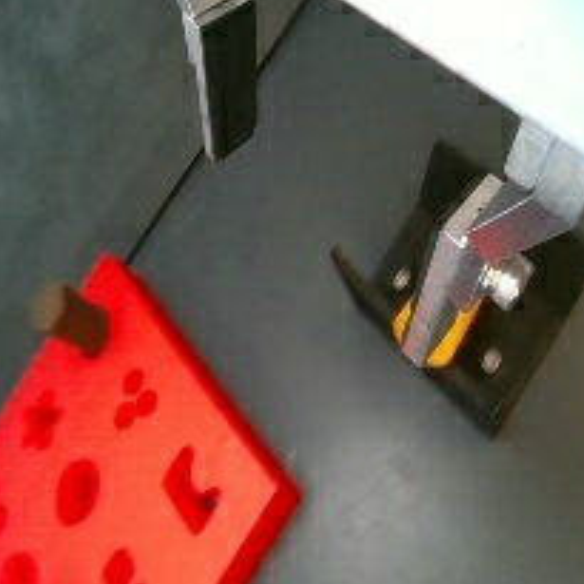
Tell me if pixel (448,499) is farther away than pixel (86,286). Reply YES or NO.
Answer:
NO
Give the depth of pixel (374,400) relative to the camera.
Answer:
12.8 in from the camera.
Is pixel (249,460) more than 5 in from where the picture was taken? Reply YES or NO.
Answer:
YES
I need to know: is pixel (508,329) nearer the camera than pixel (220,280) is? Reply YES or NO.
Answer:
YES
